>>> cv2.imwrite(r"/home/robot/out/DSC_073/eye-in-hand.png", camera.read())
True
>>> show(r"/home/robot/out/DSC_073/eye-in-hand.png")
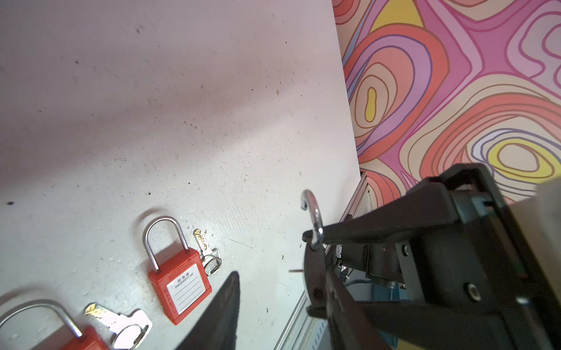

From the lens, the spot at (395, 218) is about 10.4 cm away.
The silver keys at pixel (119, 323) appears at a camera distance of 15.4 cm.
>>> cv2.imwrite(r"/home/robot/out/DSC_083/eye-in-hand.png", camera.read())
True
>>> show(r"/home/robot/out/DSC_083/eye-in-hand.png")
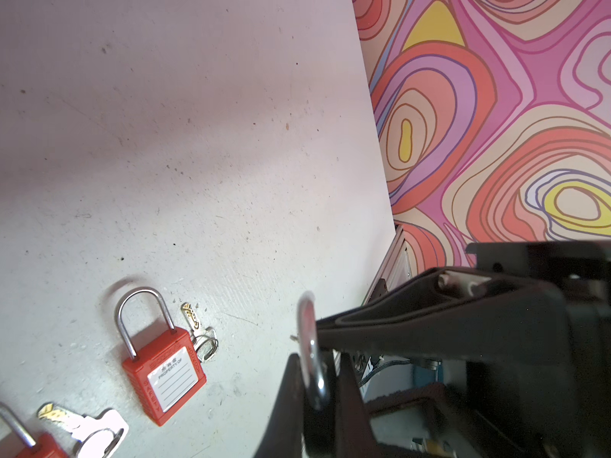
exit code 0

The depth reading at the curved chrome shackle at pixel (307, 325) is 8.0 cm.
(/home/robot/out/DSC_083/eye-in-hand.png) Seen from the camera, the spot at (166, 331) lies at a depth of 20.1 cm.
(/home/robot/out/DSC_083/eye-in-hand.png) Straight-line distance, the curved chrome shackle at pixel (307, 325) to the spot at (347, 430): 2.7 cm.
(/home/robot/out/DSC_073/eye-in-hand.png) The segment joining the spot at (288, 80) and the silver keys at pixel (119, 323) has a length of 34.5 cm.
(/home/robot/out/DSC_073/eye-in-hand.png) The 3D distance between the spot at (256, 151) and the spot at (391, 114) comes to 48.5 cm.
